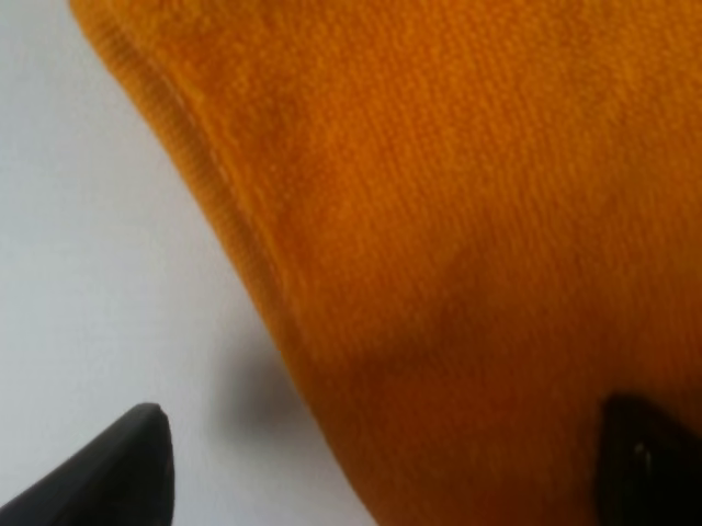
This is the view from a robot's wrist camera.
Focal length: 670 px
Input: I'd like the distance from the camera to the spot at (472, 271).
Output: 108 millimetres
Input: Where along the depth axis is the towel at (494, 219), counting from the camera?
Output: 106 millimetres
